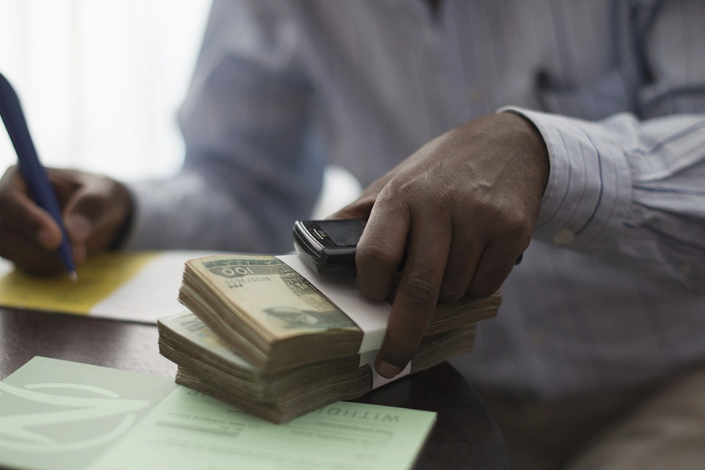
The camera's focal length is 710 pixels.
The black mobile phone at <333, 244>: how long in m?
0.10

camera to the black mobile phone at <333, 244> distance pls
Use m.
0.32

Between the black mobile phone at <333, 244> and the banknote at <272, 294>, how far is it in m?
0.04

